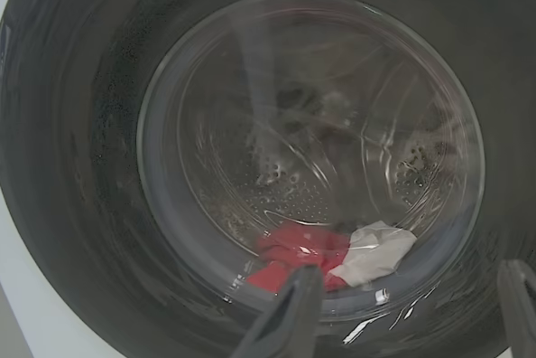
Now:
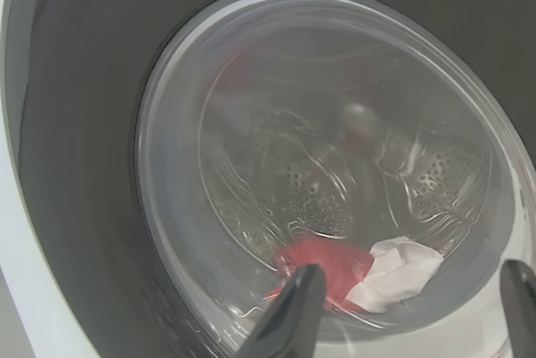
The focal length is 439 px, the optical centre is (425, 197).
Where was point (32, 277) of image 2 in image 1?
[26, 275]
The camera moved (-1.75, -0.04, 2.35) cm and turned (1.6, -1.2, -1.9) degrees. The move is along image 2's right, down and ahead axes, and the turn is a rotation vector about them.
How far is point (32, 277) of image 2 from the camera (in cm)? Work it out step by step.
Same point in image 1: (26, 275)
Lens distortion: too large to triangulate
Depth ~ 34.4 cm
